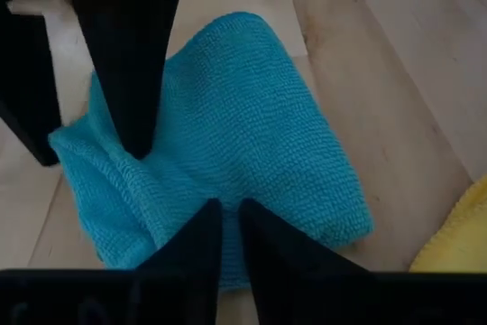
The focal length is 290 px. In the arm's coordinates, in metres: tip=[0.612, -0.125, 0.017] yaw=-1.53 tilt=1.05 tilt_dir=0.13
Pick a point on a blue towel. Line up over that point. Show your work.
Blue towel: at (225, 143)
Spot straight below the gripper: (238, 226)
Error right in the picture ~ -0.002 m
Error up in the picture ~ 0.028 m
Picture right, in the arm's axes = (cos(yaw), sin(yaw)) = (cos(-1.53), sin(-1.53)) = (0.041, -0.999)
Picture up, in the arm's axes = (-sin(yaw), cos(yaw)) = (0.999, 0.041)
Move = error right * picture right + error up * picture up = -0.002 * (0.041, -0.999) + 0.028 * (0.999, 0.041) = (0.028, 0.003) m
Goal = tip + move = (0.612, -0.125) + (0.028, 0.003) = (0.640, -0.122) m
Distance to move = sqrt(0.028**2 + 0.003**2) = 0.028 m
Lined up already (within 0.02 m)? 0.028 >= 0.02, so no
